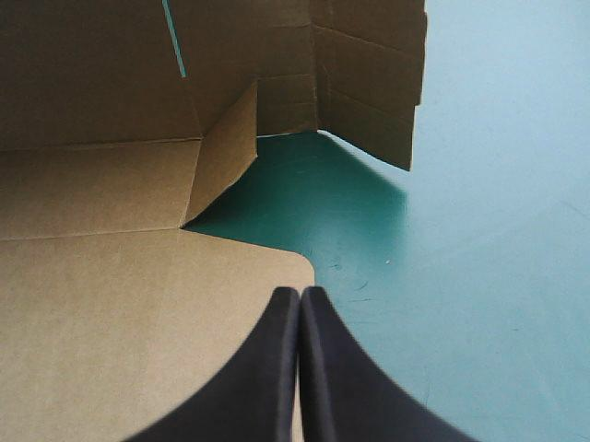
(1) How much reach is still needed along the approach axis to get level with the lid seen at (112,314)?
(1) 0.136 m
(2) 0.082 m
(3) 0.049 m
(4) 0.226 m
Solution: 1
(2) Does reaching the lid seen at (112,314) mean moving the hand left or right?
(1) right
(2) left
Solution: 2
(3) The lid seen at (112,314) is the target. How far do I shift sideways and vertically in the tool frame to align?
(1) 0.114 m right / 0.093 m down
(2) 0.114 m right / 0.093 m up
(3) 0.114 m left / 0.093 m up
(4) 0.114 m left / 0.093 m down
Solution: 4
